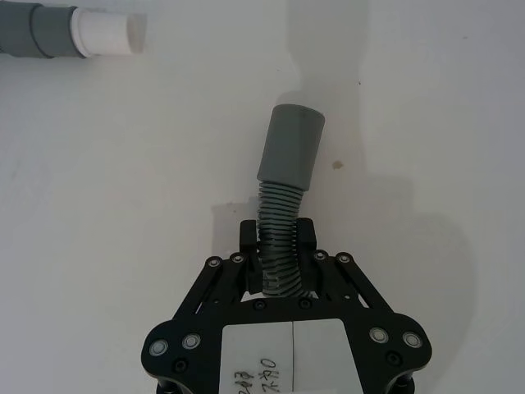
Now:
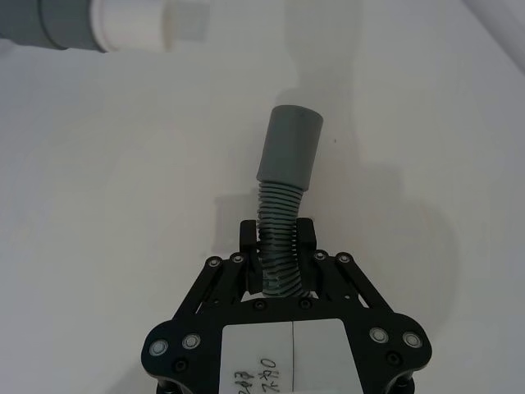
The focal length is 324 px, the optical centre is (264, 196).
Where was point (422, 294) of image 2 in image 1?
[453, 246]
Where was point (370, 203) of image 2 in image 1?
[395, 155]
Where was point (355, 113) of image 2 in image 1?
[376, 66]
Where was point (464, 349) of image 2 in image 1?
[499, 301]
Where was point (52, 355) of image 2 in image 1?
[80, 317]
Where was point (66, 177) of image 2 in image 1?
[86, 142]
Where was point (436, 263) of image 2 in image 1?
[467, 213]
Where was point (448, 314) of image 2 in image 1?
[481, 266]
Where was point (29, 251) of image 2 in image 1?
[53, 216]
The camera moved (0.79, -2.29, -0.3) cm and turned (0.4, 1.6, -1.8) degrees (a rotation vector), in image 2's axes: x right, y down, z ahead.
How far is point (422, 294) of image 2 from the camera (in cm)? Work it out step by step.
Match in image 1: (453, 246)
Lens distortion: small
Corrected for the turn = (453, 246) rotated by (-0.4, -1.6, 1.8) degrees = (440, 253)
Parallax in y = 253 − 294 = -41 px
Pixels from centre = 253 − 196 = 57 px
Depth = (focal length × move down − pixels from centre × move ahead) / parallax = (324 × (-2.29) − 57 × (-0.3)) / (-41) = (-741.96 − (-17.1)) / (-41) = -724.86 / (-41) = 17.7 cm
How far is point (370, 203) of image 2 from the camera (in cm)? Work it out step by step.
Match in image 1: (395, 155)
Lens distortion: small
Corrected for the turn = (395, 155) rotated by (-0.4, -1.6, 1.8) degrees = (386, 162)
Parallax in y = 162 − 203 = -41 px
Pixels from centre = 162 − 196 = -34 px
Depth = (focal length × move down − pixels from centre × move ahead) / parallax = (324 × (-2.29) − (-34) × (-0.3)) / (-41) = (-741.96 − 10.2) / (-41) = -752.16 / (-41) = 18.3 cm
